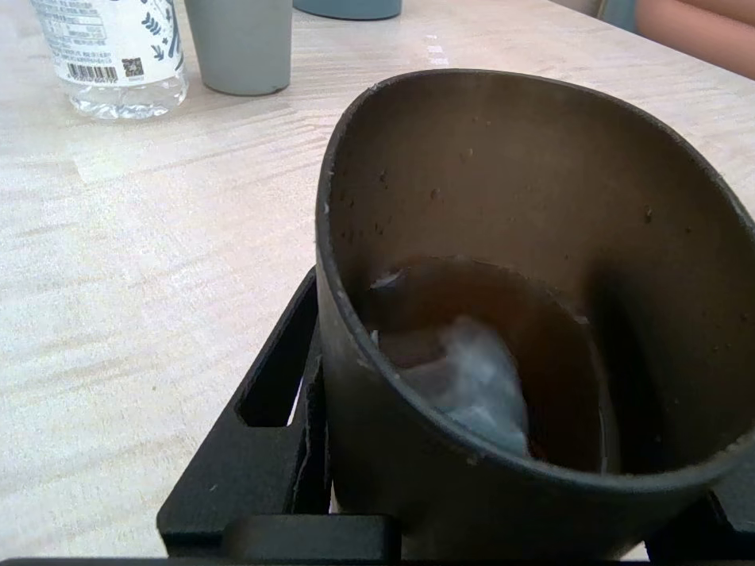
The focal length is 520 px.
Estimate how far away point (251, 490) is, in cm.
7.1
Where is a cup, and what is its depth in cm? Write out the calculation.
Location: (239, 26)
Edge pixels: (195, 47), (290, 47)
Apparent size = 290 - 195 = 95 px
Real size ≈ 6.5 cm
Distance from the camera = focal length × real size / apparent size = 520 × 6.5 / 95 = 35.6 cm
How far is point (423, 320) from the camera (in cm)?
12.9
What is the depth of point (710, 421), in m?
0.082
